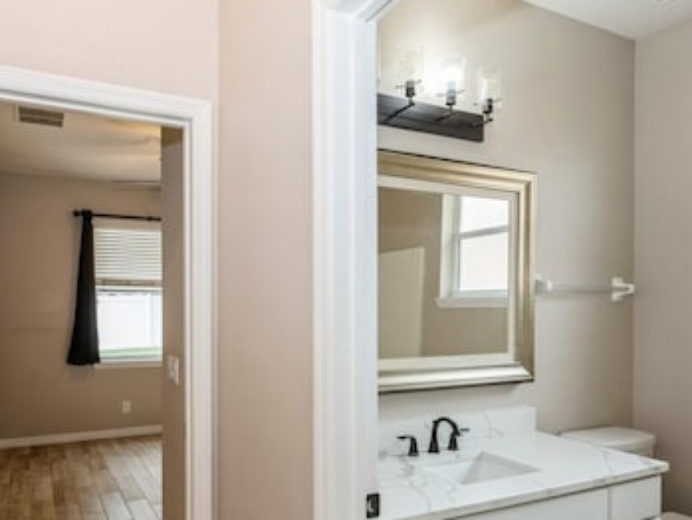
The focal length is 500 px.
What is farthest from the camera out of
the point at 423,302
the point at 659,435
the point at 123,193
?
the point at 123,193

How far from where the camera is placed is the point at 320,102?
1219mm

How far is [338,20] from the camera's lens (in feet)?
4.01

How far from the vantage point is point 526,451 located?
213 centimetres

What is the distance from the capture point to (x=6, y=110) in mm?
3004

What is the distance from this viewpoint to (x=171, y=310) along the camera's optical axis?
225 centimetres

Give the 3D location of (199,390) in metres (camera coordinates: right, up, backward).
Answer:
(-0.53, -0.46, -1.68)

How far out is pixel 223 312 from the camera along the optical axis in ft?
5.61

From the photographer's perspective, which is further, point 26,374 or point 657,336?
point 26,374

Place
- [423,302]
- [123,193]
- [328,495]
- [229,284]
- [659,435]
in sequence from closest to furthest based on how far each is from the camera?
[328,495], [229,284], [423,302], [659,435], [123,193]

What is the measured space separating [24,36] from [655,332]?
10.2 ft

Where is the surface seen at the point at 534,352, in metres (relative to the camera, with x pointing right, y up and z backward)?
(0.84, -0.45, -2.53)

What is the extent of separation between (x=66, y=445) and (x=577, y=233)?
4678mm

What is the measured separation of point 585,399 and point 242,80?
226cm

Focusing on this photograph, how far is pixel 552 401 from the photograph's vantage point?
261cm

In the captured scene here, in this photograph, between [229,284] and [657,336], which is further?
[657,336]

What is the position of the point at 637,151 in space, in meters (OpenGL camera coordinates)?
(1.47, 0.54, -3.06)

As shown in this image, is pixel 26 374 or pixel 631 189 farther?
pixel 26 374

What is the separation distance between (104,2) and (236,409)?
141cm

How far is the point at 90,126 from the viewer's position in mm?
3379

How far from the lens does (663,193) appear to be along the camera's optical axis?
9.69 feet

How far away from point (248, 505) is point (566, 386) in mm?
1802

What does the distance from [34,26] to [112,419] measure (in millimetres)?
4433
